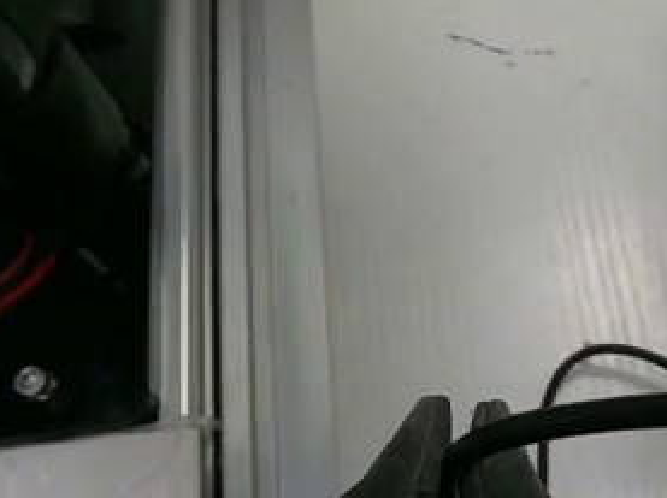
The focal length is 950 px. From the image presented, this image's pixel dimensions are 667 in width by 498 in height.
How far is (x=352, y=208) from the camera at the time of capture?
0.34m

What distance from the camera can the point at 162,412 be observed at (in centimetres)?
31.6

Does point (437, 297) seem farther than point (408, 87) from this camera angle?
No

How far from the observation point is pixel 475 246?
12.56 inches

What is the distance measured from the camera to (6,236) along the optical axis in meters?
0.35

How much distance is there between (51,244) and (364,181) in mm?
110

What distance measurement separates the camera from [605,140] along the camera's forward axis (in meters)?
0.32

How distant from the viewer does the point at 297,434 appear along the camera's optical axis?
307 mm

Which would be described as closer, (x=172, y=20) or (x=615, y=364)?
(x=615, y=364)

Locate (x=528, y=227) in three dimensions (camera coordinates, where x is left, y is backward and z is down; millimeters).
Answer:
(-66, -317, -7)

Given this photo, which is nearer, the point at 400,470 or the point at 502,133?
the point at 400,470

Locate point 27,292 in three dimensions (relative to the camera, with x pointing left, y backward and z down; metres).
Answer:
(0.102, -0.342, 0.015)

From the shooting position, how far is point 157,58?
375 mm

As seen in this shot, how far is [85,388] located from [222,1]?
0.16 meters

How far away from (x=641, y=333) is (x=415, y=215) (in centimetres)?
8.8

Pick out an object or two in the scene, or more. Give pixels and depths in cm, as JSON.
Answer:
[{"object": "rail", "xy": [258, 162], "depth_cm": 35.5}]

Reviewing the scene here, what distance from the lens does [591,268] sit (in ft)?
1.00

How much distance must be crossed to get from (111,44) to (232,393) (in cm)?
14.8
